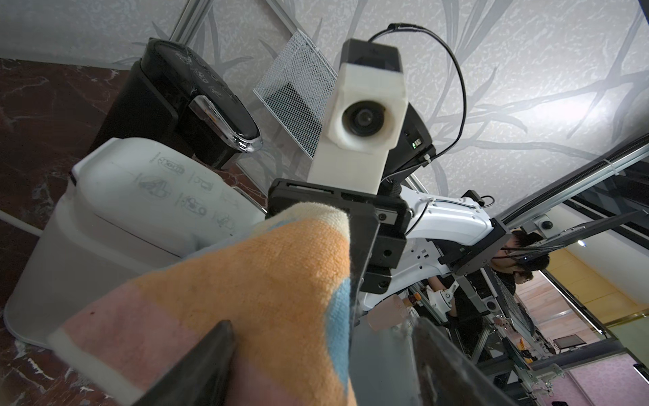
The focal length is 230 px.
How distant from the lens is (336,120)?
103mm

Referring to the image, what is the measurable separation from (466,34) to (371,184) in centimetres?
65.0

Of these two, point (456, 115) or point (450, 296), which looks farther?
point (450, 296)

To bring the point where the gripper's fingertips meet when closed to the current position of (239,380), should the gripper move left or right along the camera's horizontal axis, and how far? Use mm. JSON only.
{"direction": "left", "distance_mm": 29}

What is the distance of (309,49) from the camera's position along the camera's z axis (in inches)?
23.62

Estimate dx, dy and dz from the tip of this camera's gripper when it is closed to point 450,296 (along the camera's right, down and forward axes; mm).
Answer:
(769, 484, 1281)

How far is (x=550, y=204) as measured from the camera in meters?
0.647

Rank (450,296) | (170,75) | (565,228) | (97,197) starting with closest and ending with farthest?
(97,197) < (170,75) < (565,228) < (450,296)

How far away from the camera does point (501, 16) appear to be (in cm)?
54.4

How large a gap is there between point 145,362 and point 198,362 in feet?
0.151

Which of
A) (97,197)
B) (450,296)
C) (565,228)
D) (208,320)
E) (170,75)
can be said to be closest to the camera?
(208,320)

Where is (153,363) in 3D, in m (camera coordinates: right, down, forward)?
(-0.070, 0.062, 0.094)

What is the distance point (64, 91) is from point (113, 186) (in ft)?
1.501

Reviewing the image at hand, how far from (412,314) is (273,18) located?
39.20 inches

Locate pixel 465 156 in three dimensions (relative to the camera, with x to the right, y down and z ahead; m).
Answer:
(0.422, -0.125, 0.672)

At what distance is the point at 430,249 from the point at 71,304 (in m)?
0.490

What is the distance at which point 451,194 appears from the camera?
71.9 centimetres

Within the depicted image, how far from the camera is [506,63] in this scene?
1.886 ft

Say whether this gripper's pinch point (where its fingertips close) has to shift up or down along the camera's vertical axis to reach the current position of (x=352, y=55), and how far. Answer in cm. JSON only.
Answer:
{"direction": "up", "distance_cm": 11.5}

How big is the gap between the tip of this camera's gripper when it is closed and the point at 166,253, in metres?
0.162

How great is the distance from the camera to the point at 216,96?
0.352m

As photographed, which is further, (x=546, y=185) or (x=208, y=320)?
(x=546, y=185)

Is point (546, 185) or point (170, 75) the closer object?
point (170, 75)

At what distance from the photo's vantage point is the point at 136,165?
0.192m

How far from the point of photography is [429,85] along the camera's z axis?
62.2 cm

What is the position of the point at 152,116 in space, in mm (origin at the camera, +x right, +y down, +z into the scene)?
(-259, -121, 346)

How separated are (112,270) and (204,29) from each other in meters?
0.730
